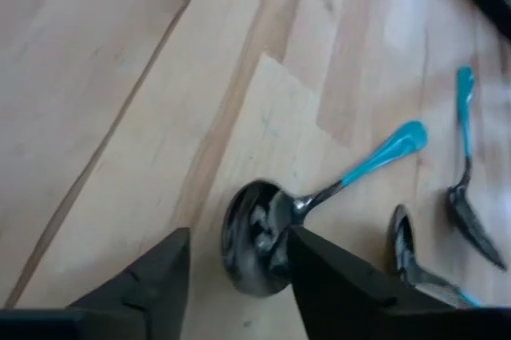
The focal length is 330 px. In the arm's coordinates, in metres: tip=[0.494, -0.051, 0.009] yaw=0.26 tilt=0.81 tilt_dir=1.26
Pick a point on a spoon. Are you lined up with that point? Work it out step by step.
Spoon: pixel (263, 240)
Going straight down, the gripper lands at: (240, 239)
Gap right in the picture ~ 0.008 m
Gap up in the picture ~ -0.001 m
Picture right, in the arm's axes = (cos(yaw), sin(yaw)) = (cos(0.26), sin(0.26)) = (0.966, 0.257)
Picture up, in the arm's axes = (-sin(yaw), cos(yaw)) = (-0.257, 0.966)
Move = gap right * picture right + gap up * picture up = 0.008 * (0.966, 0.257) + (-0.001) * (-0.257, 0.966) = (0.008, 0.001) m
Goal = tip + move = (0.494, -0.051) + (0.008, 0.001) = (0.502, -0.050) m
Distance to move = sqrt(0.008**2 + 0.001**2) = 0.008 m
Lined up (within 0.02 m)? 0.008 < 0.02, so yes
